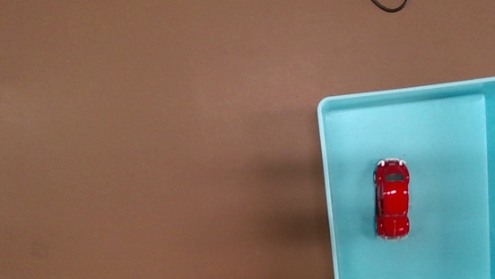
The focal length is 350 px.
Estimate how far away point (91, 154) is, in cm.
51.1
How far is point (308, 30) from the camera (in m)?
0.469
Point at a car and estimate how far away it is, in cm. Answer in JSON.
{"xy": [391, 176], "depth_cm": 45.7}
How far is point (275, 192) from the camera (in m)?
0.504
